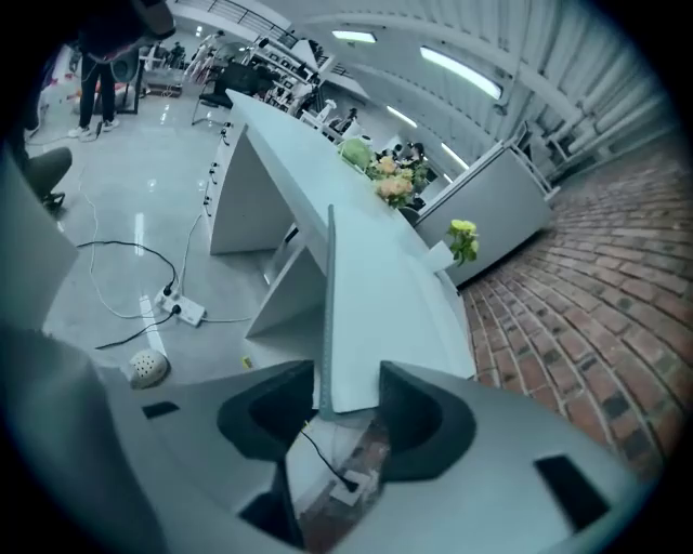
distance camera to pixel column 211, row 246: 71.0 centimetres
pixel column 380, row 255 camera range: 19.3 centimetres
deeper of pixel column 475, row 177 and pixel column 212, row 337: Pixel column 475, row 177
